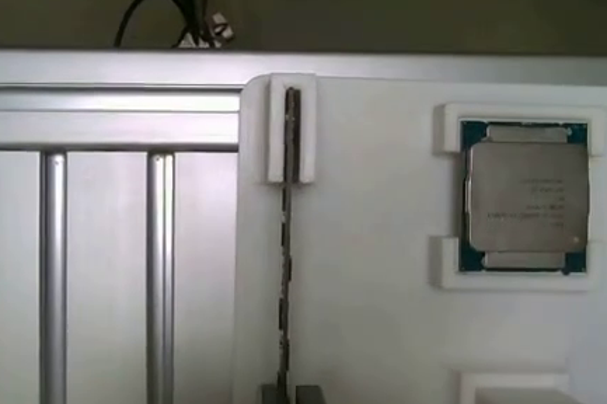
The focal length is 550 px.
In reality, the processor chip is 4 cm wide.
